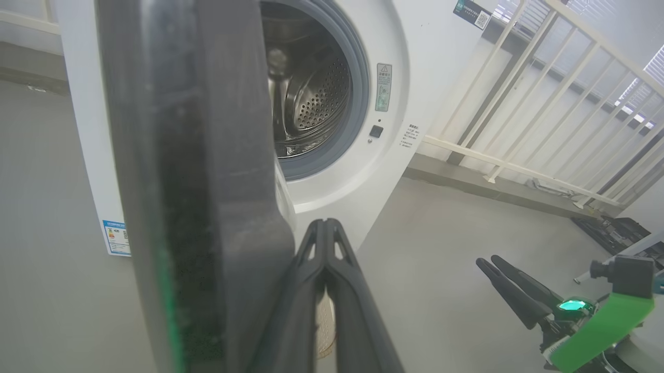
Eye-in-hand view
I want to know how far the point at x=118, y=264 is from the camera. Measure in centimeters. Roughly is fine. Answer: It's roughly 56 cm from the lens.
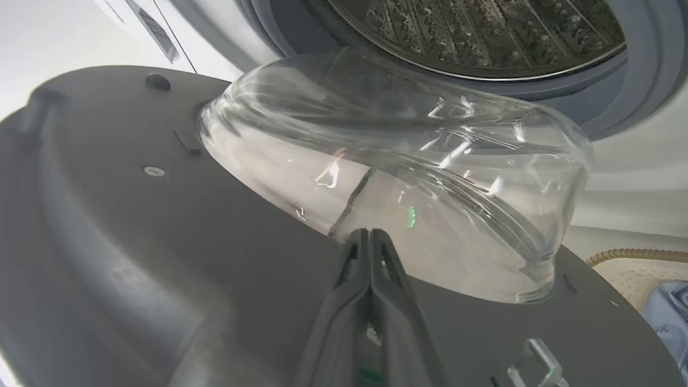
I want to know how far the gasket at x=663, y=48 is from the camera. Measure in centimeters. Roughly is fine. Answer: It's roughly 14 cm from the lens.
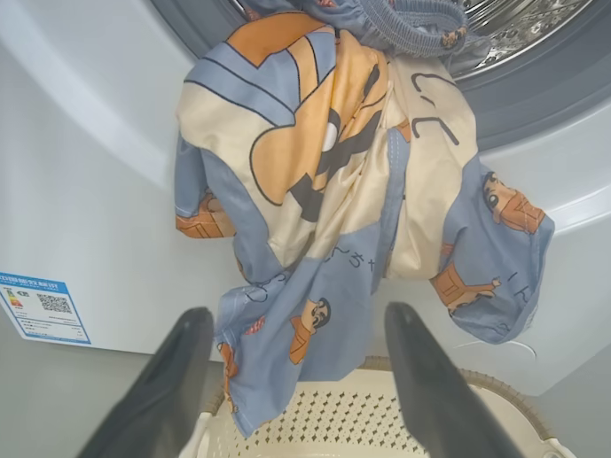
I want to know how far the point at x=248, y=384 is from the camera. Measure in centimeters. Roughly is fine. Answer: It's roughly 27 cm from the lens.
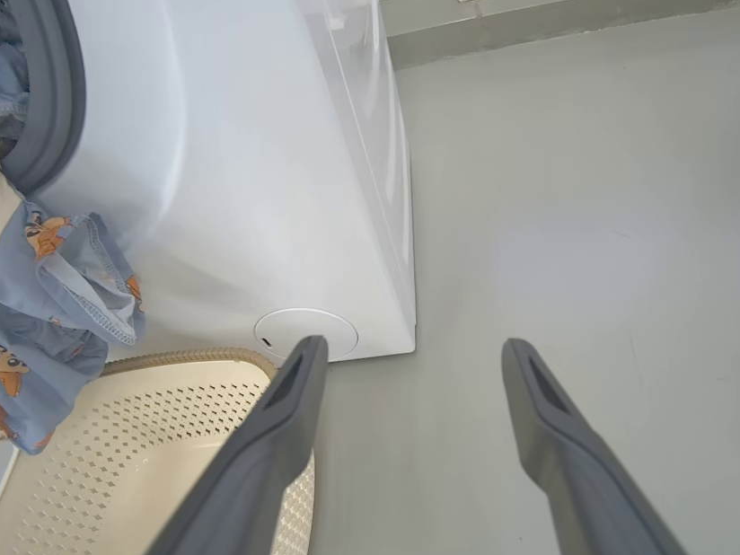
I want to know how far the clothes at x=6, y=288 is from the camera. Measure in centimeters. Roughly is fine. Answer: It's roughly 30 cm from the lens.
